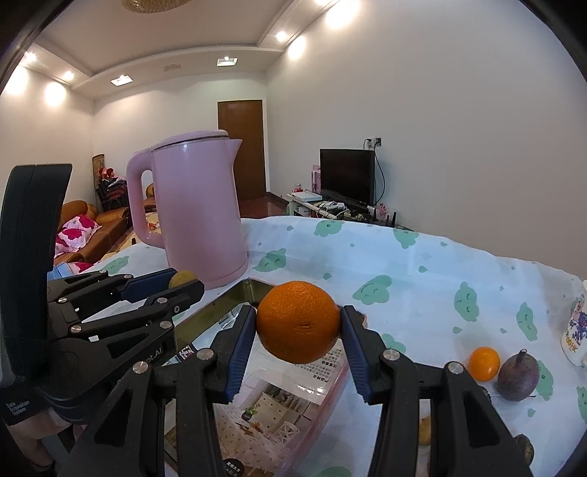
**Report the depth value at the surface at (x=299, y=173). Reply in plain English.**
2.9 m.

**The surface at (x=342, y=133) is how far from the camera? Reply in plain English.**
I'd estimate 1.9 m.

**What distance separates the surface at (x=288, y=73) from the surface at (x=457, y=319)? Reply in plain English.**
It comes to 3.6 m.

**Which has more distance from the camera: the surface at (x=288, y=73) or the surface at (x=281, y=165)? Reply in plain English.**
I'd go with the surface at (x=281, y=165).

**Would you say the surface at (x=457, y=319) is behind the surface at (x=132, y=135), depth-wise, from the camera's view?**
no

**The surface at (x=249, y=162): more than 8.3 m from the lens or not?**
no

